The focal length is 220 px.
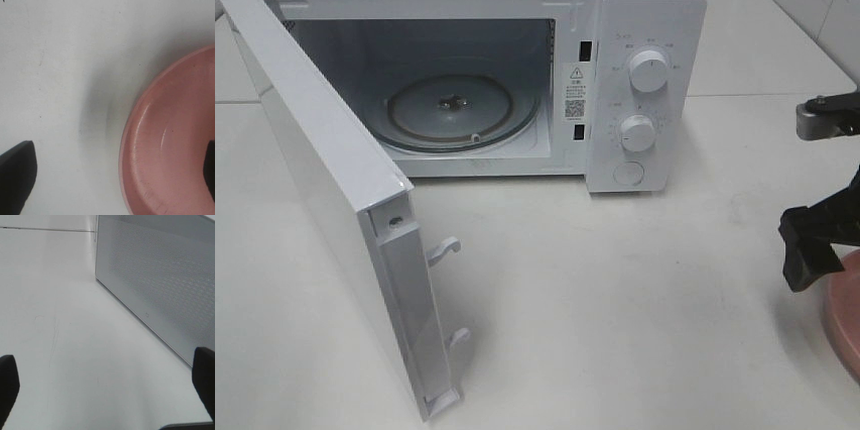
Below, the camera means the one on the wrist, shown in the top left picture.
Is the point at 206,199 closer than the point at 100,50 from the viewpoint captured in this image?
No

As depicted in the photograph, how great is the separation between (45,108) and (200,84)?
148 mm

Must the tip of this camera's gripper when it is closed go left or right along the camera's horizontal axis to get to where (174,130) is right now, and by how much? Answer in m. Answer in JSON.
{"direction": "right", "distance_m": 0.058}

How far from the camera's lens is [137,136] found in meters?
0.218

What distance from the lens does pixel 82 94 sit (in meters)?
0.212

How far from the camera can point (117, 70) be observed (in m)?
0.208

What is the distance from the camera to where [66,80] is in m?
0.209

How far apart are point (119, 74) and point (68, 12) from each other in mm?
71

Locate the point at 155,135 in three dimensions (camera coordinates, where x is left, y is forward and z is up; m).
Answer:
(-0.047, 0.218, -0.027)

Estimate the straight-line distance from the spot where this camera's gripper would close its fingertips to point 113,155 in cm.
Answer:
10.4

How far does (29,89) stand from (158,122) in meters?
0.125

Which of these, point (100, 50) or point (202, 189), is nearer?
point (100, 50)

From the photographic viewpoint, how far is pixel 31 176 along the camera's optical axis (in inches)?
4.60

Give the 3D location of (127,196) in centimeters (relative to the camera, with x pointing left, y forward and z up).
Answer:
(-1.9, 22.0, -8.5)

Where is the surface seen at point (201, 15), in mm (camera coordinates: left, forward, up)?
(-87, 202, 85)

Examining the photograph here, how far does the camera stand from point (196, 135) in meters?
0.219

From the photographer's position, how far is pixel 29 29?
200mm

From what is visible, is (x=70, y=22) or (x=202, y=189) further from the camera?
(x=202, y=189)

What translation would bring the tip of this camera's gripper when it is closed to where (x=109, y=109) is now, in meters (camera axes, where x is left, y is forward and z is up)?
(0.004, 0.093, 0.025)

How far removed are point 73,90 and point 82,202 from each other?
11.4 centimetres

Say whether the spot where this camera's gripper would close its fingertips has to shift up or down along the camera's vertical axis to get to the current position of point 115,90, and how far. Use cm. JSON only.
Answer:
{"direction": "up", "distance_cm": 4.3}

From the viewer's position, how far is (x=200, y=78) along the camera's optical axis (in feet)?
0.678

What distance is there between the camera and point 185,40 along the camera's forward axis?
20.5cm

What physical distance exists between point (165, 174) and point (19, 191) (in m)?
0.159

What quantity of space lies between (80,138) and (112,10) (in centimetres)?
12.3
